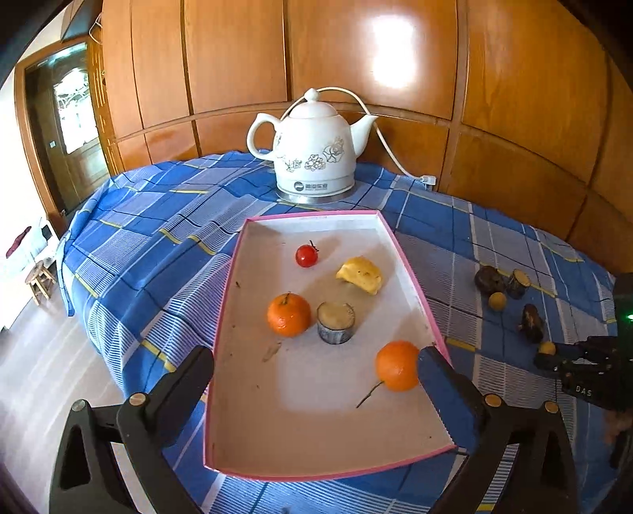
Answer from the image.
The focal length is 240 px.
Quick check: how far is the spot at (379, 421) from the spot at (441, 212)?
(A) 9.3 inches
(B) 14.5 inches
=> (B) 14.5 inches
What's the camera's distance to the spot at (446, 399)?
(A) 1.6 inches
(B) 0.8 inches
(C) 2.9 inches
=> (C) 2.9 inches
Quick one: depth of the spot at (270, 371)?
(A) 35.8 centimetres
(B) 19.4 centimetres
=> (B) 19.4 centimetres
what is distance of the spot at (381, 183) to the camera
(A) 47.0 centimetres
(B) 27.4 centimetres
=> (A) 47.0 centimetres
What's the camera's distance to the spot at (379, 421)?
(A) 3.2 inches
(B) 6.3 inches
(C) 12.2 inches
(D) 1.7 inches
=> (B) 6.3 inches
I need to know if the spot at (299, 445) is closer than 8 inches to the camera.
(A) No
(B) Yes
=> (B) Yes
